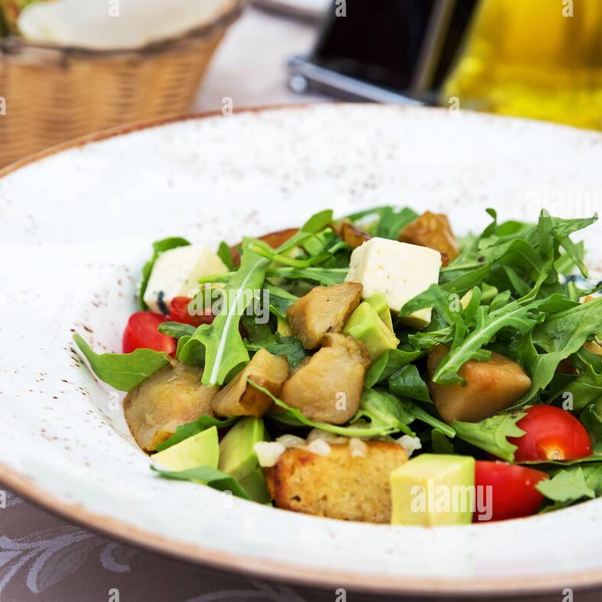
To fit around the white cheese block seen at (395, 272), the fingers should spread 2.6 cm.
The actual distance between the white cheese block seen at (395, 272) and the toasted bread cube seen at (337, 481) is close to 7.9 cm.
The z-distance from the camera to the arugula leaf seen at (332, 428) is 41.8 cm.
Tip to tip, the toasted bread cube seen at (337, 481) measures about 3.8 cm.
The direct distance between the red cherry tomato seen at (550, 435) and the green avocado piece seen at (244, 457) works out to 9.0 cm.
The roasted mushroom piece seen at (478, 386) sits 43.3 cm from the camera.
